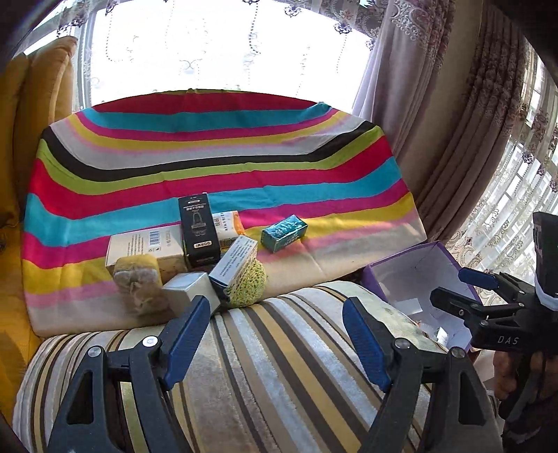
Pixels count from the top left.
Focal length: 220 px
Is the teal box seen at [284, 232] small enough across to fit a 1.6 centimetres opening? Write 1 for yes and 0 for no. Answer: 0
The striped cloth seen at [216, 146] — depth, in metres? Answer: Roughly 0.528 metres.
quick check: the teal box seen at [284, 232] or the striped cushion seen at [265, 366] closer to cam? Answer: The striped cushion.
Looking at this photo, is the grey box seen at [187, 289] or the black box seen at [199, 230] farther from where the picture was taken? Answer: The black box.
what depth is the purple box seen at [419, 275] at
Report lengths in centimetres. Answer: Roughly 48.9 centimetres.
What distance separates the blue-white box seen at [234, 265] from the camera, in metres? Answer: Roughly 0.224 metres.
